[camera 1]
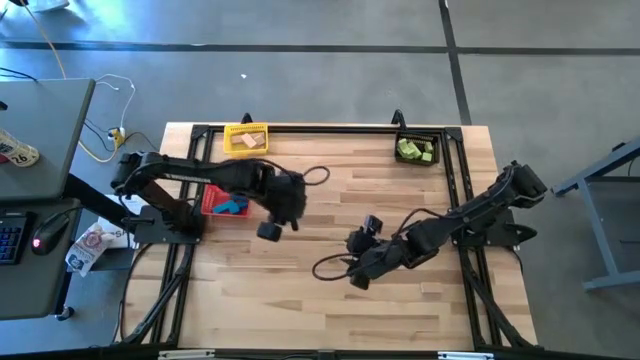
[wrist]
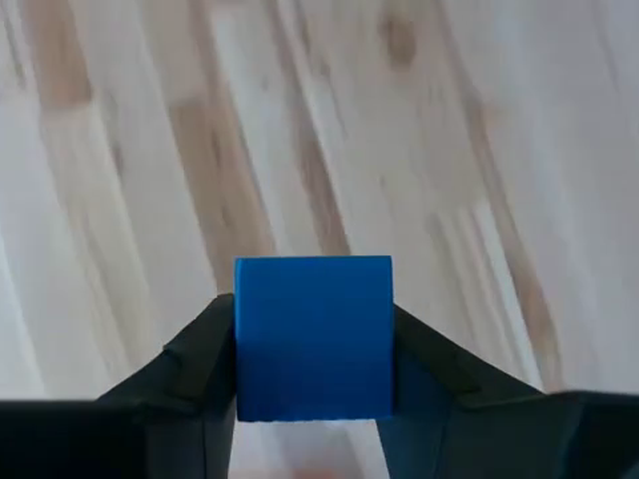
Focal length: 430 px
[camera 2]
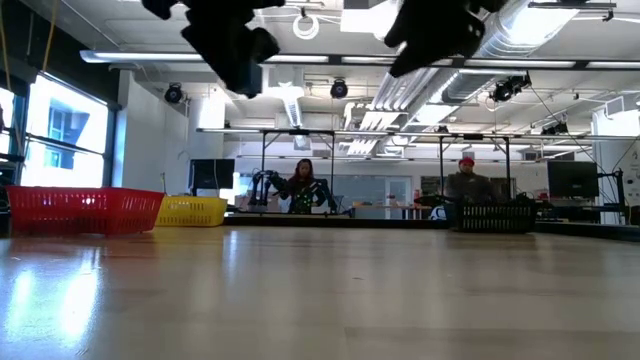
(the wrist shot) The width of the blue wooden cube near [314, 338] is three centimetres.
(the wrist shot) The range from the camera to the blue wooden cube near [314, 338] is eight centimetres.
